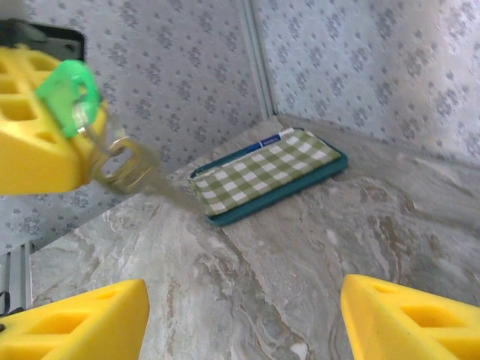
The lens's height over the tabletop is 36 centimeters.
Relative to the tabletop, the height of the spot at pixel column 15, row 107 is 35 centimeters.
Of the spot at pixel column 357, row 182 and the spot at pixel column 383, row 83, the spot at pixel column 383, row 83 is higher.
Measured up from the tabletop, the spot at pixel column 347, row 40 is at 20 centimeters.
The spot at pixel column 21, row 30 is 37 centimeters above the tabletop.
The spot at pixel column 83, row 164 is 32 centimeters above the tabletop.
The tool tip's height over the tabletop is 28 centimeters.
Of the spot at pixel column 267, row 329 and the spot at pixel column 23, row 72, the spot at pixel column 23, row 72 is higher.
